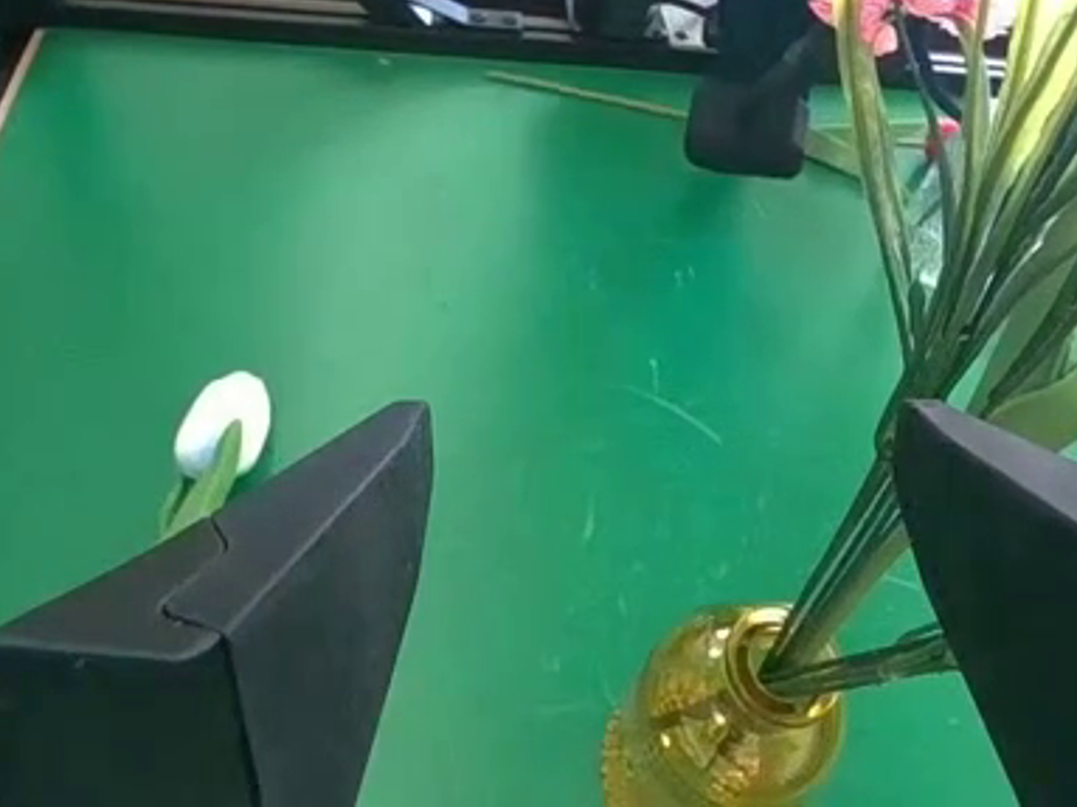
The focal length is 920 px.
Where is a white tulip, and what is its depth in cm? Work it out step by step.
Location: (231, 400)
Endpoints: (181, 425), (268, 425)
Size in the image = 268 - 181 = 87 px
Real size ≈ 3.3 cm
Depth = focal length * real size / size in the image = 920 * 3.3 / 87 = 34.9 cm
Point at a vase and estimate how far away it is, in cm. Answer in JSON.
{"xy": [712, 746], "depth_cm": 26.3}
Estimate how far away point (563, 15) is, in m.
0.626
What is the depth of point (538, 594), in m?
0.375
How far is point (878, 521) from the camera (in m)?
0.210
